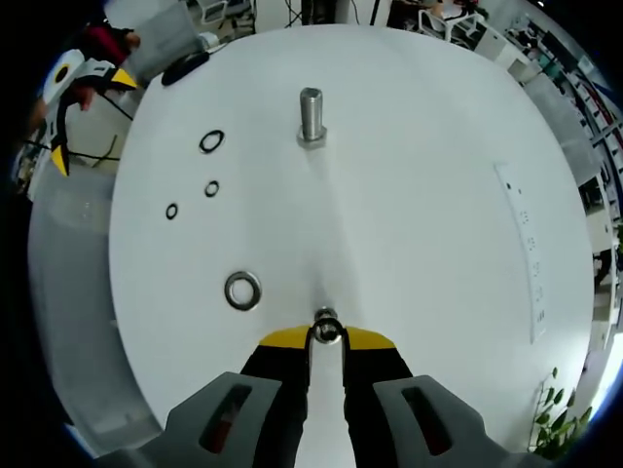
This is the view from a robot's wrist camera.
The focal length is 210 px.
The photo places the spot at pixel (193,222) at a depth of 18.3 cm.
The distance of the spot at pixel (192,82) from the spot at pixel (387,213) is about 38.3 cm.
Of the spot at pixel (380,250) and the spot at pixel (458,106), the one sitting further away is the spot at pixel (458,106).
